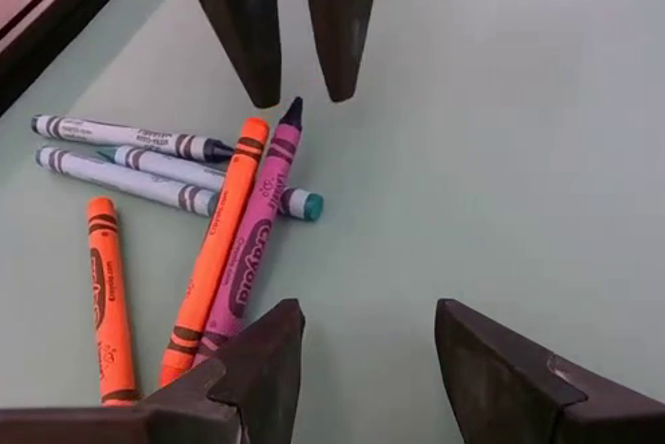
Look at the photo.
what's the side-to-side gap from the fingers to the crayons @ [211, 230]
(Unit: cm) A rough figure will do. 5 centimetres left
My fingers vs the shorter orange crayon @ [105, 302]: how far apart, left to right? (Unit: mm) 76 millimetres left
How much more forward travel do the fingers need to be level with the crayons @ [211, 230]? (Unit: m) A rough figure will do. around 0.03 metres
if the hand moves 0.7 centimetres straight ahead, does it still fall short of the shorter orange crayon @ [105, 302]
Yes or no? yes
